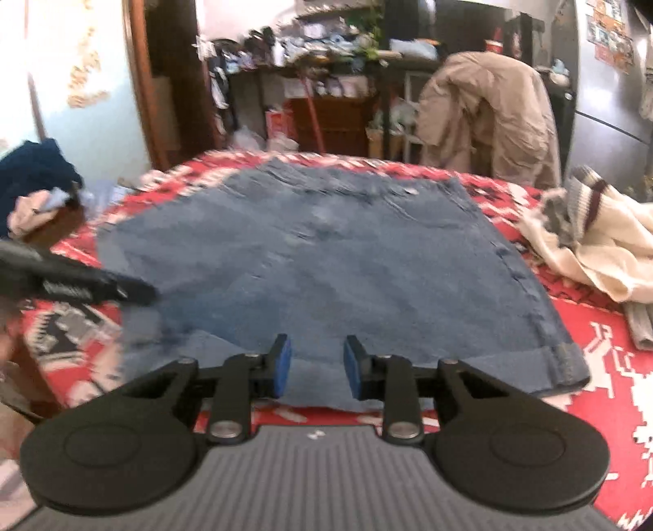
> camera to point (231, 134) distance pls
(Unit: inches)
77.3 in
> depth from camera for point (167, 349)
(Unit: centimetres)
17.4 cm
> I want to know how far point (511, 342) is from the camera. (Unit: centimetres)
17.0 cm
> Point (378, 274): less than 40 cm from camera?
Yep
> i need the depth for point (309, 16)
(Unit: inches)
56.4 in
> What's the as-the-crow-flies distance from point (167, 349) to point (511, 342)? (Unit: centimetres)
22.9 cm
